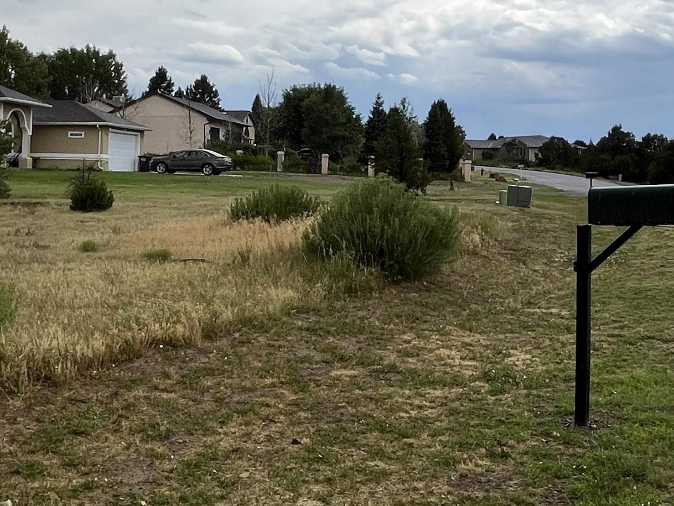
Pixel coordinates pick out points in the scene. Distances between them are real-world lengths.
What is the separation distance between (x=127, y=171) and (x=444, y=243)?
37.4 m

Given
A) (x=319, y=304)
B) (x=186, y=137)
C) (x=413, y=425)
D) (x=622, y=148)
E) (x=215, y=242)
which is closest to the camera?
(x=413, y=425)

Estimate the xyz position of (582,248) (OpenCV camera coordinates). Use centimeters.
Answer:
(139, -4, 487)

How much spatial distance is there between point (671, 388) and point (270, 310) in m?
3.49

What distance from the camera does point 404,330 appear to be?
24.5ft

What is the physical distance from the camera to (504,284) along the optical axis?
10148 millimetres

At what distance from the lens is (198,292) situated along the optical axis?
847 cm

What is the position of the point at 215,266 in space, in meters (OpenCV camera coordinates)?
(-1.59, 0.16, 10.41)

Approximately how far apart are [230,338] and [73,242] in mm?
7793

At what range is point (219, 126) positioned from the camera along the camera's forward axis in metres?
64.6

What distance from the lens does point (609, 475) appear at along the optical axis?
4.06 meters

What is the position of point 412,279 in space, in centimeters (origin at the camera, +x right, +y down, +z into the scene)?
(86, 29, 973)

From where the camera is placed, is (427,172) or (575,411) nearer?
(575,411)

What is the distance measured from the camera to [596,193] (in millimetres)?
4485

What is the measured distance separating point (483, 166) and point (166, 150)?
3222 cm

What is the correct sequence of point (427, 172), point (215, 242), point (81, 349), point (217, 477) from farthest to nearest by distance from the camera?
1. point (427, 172)
2. point (215, 242)
3. point (81, 349)
4. point (217, 477)

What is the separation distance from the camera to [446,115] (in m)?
45.2

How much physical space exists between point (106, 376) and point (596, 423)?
3.16 meters

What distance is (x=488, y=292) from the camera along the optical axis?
958cm

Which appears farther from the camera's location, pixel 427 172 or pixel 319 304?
pixel 427 172

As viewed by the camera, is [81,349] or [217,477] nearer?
[217,477]

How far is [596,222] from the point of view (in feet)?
14.4

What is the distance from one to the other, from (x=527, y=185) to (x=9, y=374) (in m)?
20.0
